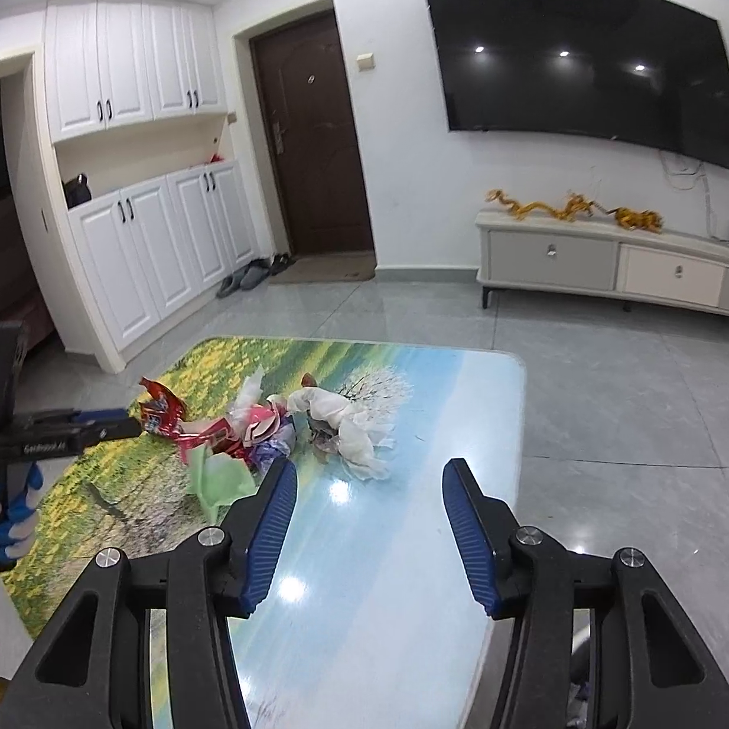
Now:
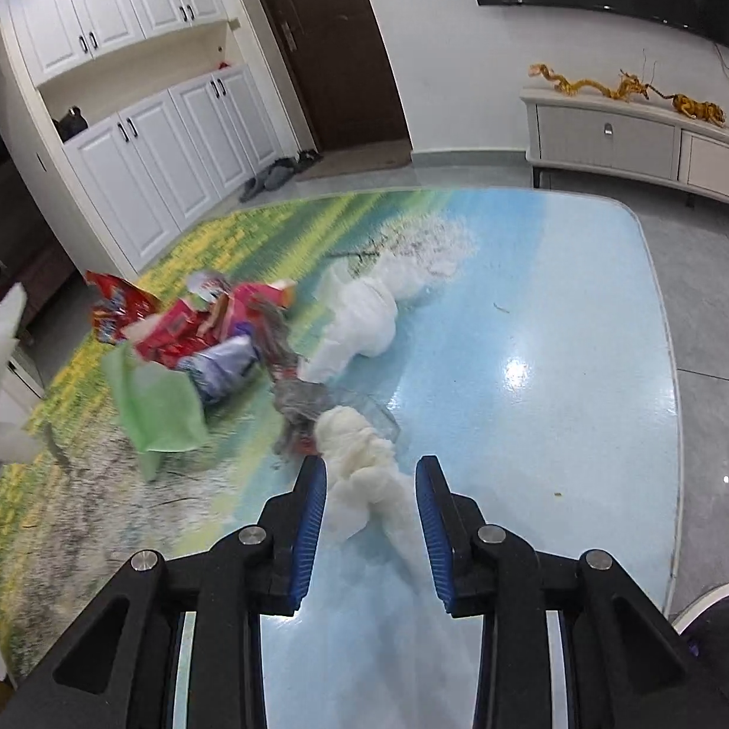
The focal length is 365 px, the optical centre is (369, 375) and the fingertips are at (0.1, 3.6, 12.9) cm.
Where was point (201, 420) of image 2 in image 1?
[251, 487]
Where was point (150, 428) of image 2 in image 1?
[213, 493]
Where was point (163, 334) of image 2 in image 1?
[223, 436]
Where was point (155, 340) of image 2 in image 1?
[216, 439]
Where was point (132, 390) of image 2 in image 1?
[205, 470]
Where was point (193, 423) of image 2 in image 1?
[245, 488]
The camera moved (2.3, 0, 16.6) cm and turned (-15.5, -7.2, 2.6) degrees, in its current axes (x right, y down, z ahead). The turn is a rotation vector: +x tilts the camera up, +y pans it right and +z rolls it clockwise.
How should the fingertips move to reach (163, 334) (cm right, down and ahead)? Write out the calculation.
Match in image 1: (223, 436)
Lens distortion: too large to triangulate
Depth ≈ 25.1 cm
Right of the camera ≈ -16.1 cm
Down from the camera ≈ -3.2 cm
From the fingertips = (right, down, depth) − fingertips = (-16.1, -3.2, 25.1) − (0.1, 3.6, 12.9) = (-16.2, -6.8, 12.2) cm
Between the fingers? no
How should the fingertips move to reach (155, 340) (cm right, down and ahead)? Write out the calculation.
Match in image 1: (216, 439)
Lens distortion: too large to triangulate
Depth ≈ 25.0 cm
Right of the camera ≈ -16.8 cm
Down from the camera ≈ -2.7 cm
From the fingertips = (right, down, depth) − fingertips = (-16.8, -2.7, 25.0) − (0.1, 3.6, 12.9) = (-16.9, -6.3, 12.1) cm
Between the fingers? no
